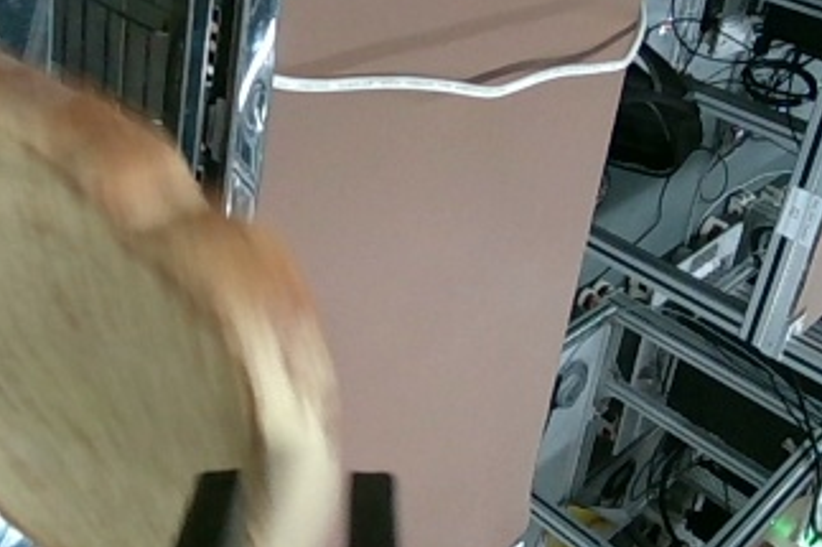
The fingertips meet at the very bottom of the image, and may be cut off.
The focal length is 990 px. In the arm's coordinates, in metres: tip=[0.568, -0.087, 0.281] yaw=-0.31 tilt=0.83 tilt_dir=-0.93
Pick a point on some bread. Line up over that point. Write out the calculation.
Bread: at (26, 316)
Going straight down, the gripper lands at: (269, 498)
Error right in the picture ≈ -0.015 m
Error up in the picture ≈ 0.015 m
Picture right, in the arm's axes = (cos(yaw), sin(yaw)) = (cos(-0.31), sin(-0.31)) = (0.952, -0.305)
Picture up, in the arm's axes = (-sin(yaw), cos(yaw)) = (0.305, 0.952)
Move = error right * picture right + error up * picture up = -0.015 * (0.952, -0.305) + 0.015 * (0.305, 0.952) = (-0.010, 0.019) m
New position = tip + move = (0.568, -0.087) + (-0.010, 0.019) = (0.558, -0.068) m
Distance to move = sqrt((-0.010)^2 + 0.019^2) = 0.021 m
Lined up before the move (within 0.02 m)? 0.021 >= 0.02, so no
